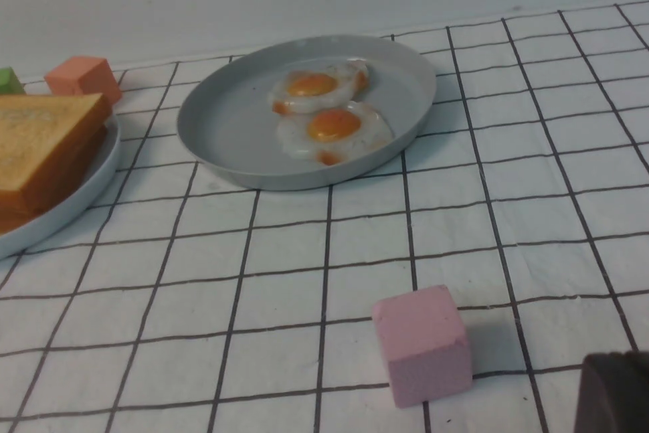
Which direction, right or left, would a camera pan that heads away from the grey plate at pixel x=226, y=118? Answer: right
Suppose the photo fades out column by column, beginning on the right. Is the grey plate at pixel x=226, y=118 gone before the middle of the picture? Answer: no
